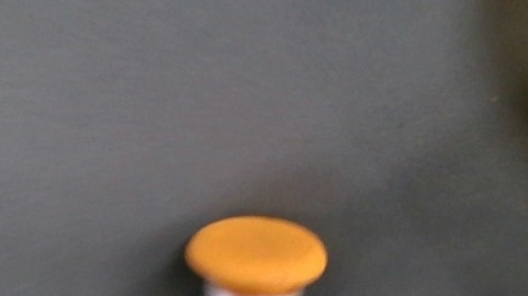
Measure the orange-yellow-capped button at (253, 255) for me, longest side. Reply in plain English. In the real world, the longest dimension of the orange-yellow-capped button at (253, 255) is about 4.1 centimeters.
